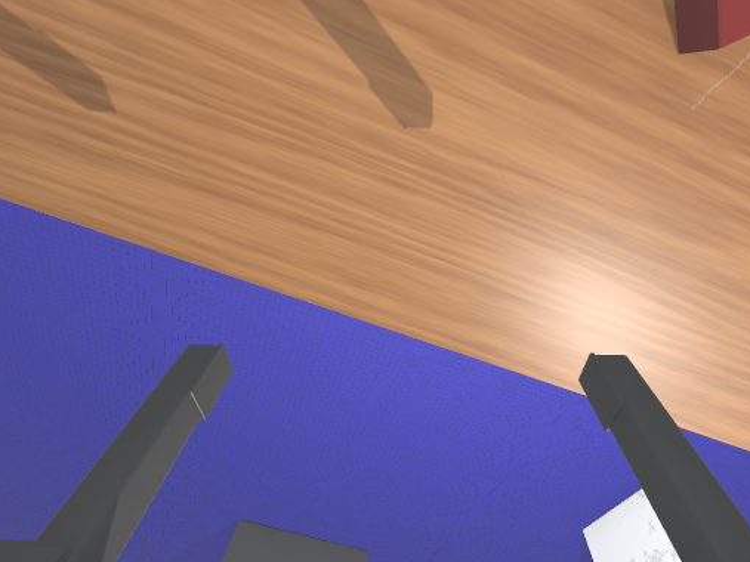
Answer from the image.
<question>Camera view: the surface at (x=738, y=176) left or right of the gripper?</question>
<answer>right</answer>
<question>Quick check: fingertips to the surface at (x=724, y=58), along the approach axis, how far? Roughly is fine. Spell it out.</question>
<answer>seventy-four millimetres</answer>
<question>Could you work out how far sideways the hand needs to shift to line up with the surface at (x=724, y=58)? Roughly is fine. Spell it out.</question>
<answer>one hundred eight millimetres right</answer>
<question>How far forward is the surface at (x=738, y=176), measured from the fingertips along where the gripper points? Roughly is fine. Spell it out.</question>
<answer>seventy-one millimetres</answer>
